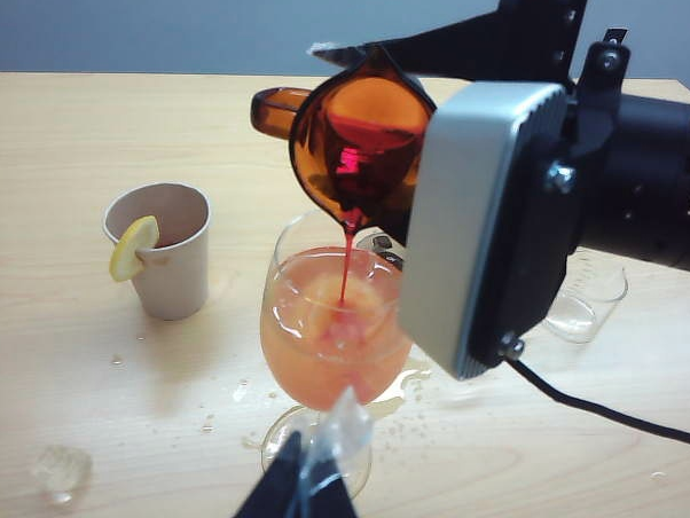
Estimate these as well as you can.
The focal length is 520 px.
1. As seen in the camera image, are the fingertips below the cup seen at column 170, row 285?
Yes.
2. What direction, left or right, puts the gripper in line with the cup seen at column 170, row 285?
My answer: left.
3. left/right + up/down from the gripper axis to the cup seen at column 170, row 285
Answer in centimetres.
It's 13.5 cm left and 14.0 cm down.
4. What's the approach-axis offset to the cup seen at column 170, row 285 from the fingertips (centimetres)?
26.5 cm from the fingertips.
